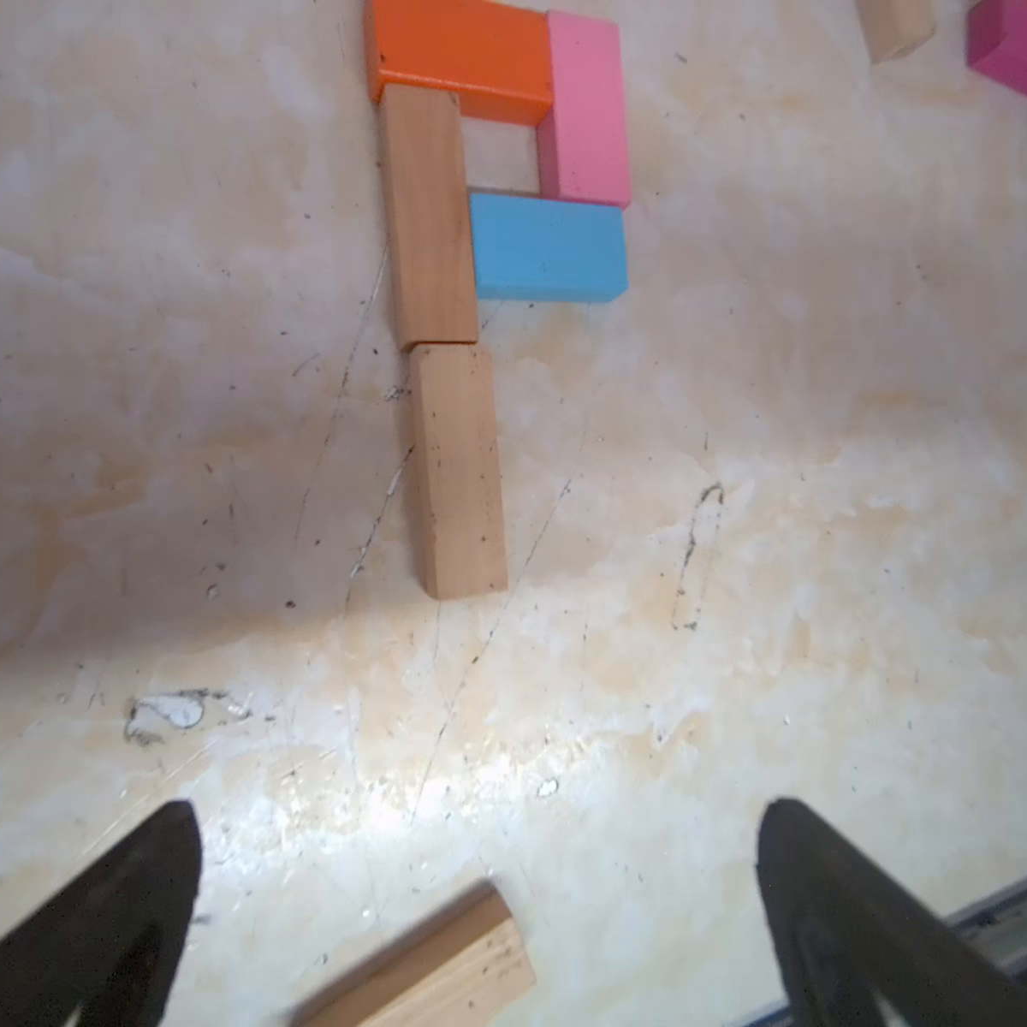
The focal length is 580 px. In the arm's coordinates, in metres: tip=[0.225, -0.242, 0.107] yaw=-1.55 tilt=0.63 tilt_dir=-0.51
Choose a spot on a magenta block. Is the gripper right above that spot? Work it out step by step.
Magenta block: at (584, 126)
Spot straight below the gripper: (370, 695)
Error right in the image ≈ 0.069 m
Error up in the image ≈ 0.181 m
Image right, in the arm's axes = (cos(yaw), sin(yaw)) = (cos(-1.55), sin(-1.55)) = (0.021, -1.000)
Image up, in the arm's axes = (-sin(yaw), cos(yaw)) = (1.000, 0.021)
Move = error right · image right + error up · image up = 0.069 · (0.021, -1.000) + 0.181 · (1.000, 0.021) = (0.182, -0.065) m
Target = tip + move = (0.225, -0.242) + (0.182, -0.065) = (0.407, -0.307) m
Distance to move = √(0.182² + (-0.065)²) = 0.193 m
Lined up (within 0.02 m)? 0.193 ≥ 0.02, so no
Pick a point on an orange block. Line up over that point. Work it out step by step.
Orange block: at (471, 48)
Spot straight below the gripper: (370, 695)
Error right in the image ≈ 0.027 m
Error up in the image ≈ 0.195 m
Image right, in the arm's axes = (cos(yaw), sin(yaw)) = (cos(-1.55), sin(-1.55)) = (0.021, -1.000)
Image up, in the arm's axes = (-sin(yaw), cos(yaw)) = (1.000, 0.021)
Move = error right · image right + error up · image up = 0.027 · (0.021, -1.000) + 0.195 · (1.000, 0.021) = (0.196, -0.023) m
Target = tip + move = (0.225, -0.242) + (0.196, -0.023) = (0.421, -0.265) m
Distance to move = √(0.196² + (-0.023)²) = 0.197 m
Lined up to begin with (within 0.02 m)? 0.197 ≥ 0.02, so no
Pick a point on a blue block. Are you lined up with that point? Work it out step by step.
Blue block: at (550, 251)
Spot straight below the gripper: (370, 695)
Error right in the image ≈ 0.057 m
Error up in the image ≈ 0.138 m
Image right, in the arm's axes = (cos(yaw), sin(yaw)) = (cos(-1.55), sin(-1.55)) = (0.021, -1.000)
Image up, in the arm's axes = (-sin(yaw), cos(yaw)) = (1.000, 0.021)
Move = error right · image right + error up · image up = 0.057 · (0.021, -1.000) + 0.138 · (1.000, 0.021) = (0.139, -0.054) m
Target = tip + move = (0.225, -0.242) + (0.139, -0.054) = (0.364, -0.296) m
Distance to move = √(0.139² + (-0.054)²) = 0.149 m
Lined up (within 0.02 m)? 0.149 ≥ 0.02, so no
